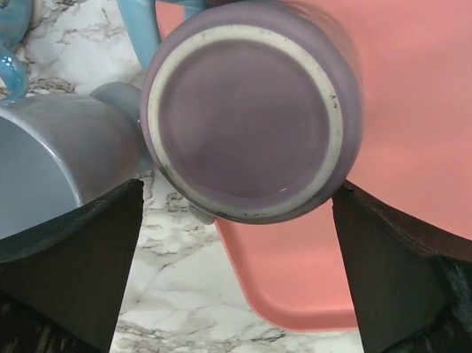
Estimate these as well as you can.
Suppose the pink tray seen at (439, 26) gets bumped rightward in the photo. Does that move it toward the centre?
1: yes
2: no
2
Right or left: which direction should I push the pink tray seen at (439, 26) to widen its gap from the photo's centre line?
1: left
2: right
2
